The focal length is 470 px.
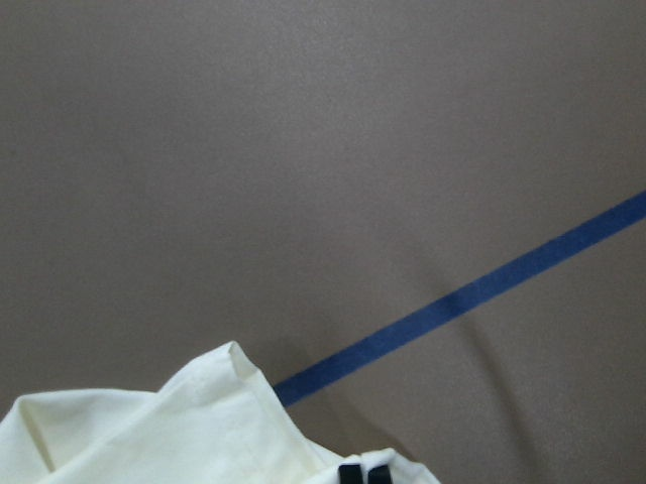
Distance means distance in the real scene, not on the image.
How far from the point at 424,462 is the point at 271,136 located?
0.15 metres

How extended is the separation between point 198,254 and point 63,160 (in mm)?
69

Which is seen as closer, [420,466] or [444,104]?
[420,466]

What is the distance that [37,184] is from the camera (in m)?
0.19

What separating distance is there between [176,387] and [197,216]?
69 millimetres

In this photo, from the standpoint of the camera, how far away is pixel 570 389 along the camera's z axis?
19.1 centimetres

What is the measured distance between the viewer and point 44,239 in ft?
0.63

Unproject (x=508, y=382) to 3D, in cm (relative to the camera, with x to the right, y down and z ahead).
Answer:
(7.5, 5.8, 19.0)

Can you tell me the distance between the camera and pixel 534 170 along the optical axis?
0.20m

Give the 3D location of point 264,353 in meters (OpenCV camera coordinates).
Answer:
(-0.024, 0.046, 0.189)

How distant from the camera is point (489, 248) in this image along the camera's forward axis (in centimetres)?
19.4

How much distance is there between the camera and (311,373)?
7.45 inches

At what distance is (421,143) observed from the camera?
7.76 inches

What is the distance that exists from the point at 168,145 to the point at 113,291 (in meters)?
0.06

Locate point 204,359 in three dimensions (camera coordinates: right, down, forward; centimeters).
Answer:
(-4.7, 4.7, 18.5)

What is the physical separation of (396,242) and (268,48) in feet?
0.32

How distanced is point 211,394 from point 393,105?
0.14m

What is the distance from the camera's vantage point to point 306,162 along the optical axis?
0.20 metres

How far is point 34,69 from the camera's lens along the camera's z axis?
0.644ft

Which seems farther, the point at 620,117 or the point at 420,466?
the point at 620,117

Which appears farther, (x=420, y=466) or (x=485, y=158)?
(x=485, y=158)
